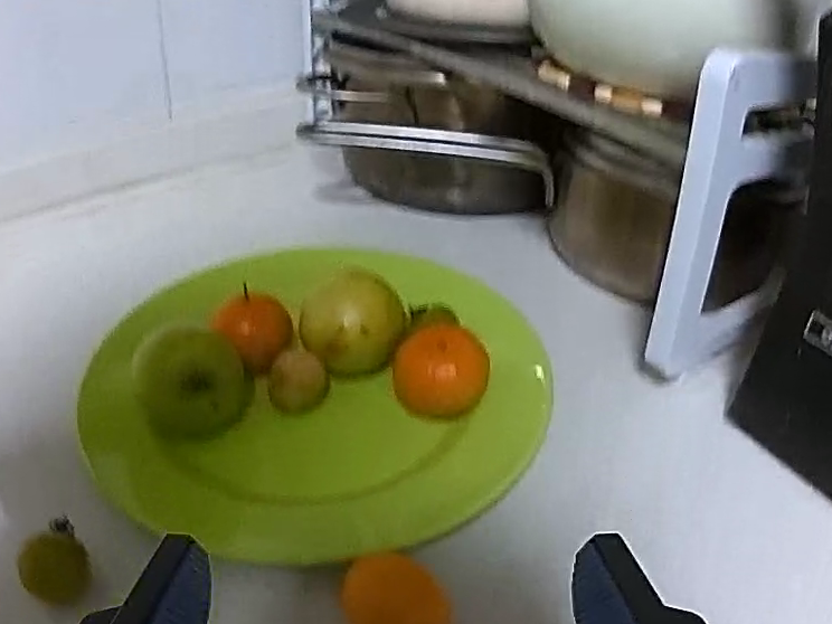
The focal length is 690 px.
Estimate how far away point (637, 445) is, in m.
0.30
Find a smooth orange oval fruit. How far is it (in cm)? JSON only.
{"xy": [440, 368], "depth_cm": 29.4}
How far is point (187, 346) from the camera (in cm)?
28.2
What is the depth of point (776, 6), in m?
0.24
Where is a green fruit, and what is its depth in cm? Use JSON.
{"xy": [191, 383], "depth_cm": 28.0}
